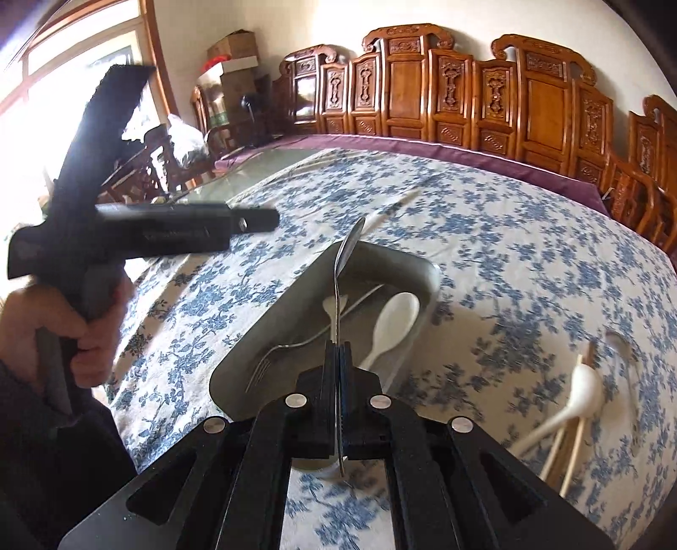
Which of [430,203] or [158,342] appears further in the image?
[430,203]

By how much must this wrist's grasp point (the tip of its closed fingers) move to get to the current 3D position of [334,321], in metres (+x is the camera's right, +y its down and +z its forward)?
(-0.003, 0.000, 0.133)

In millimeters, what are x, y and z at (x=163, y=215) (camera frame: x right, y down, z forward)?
(-74, -30, 90)

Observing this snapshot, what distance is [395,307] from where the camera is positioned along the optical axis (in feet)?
0.79

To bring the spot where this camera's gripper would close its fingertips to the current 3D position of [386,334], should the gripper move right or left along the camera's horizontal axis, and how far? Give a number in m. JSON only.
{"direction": "right", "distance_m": 0.044}

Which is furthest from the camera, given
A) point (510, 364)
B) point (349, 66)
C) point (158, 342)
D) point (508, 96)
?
point (349, 66)

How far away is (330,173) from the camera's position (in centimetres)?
57.0

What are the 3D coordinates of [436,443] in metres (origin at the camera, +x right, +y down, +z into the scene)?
(0.031, 0.049, 0.065)

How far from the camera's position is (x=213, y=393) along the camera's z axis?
0.17 m

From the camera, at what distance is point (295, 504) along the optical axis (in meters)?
0.14

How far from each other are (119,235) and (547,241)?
476 millimetres

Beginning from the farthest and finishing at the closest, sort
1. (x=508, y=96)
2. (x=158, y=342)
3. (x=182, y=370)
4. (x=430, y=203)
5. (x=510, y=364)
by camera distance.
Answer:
1. (x=508, y=96)
2. (x=430, y=203)
3. (x=158, y=342)
4. (x=182, y=370)
5. (x=510, y=364)

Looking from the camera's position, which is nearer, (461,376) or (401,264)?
(461,376)

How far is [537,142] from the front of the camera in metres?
0.74

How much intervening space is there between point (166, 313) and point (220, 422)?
32.5 centimetres

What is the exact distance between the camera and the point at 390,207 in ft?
1.35

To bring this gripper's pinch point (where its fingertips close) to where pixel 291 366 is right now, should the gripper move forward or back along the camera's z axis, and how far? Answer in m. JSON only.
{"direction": "forward", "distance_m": 0.104}

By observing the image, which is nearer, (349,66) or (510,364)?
(510,364)

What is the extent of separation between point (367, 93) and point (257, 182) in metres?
1.01

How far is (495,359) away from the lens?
0.20m

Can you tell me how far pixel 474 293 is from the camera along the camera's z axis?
0.862 feet

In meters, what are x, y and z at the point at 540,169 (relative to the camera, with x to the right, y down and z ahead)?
(0.841, -0.480, 0.751)

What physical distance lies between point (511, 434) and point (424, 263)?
0.580ft

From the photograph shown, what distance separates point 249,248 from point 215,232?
297 mm

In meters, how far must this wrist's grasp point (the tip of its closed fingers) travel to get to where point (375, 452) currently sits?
0.07

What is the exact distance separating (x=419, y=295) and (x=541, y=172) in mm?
991

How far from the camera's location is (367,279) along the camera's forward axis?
290 mm
